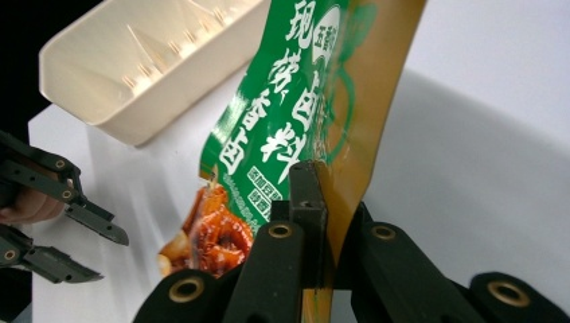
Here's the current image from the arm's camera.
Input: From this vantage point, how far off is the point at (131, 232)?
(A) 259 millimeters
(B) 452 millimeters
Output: (A)
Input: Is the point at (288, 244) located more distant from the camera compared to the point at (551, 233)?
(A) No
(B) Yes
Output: (A)
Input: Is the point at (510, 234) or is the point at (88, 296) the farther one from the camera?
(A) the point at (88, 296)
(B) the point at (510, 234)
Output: (A)
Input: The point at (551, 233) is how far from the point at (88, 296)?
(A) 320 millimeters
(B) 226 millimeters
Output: (A)
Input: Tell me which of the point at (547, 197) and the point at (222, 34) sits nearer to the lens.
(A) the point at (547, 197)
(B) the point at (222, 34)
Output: (A)
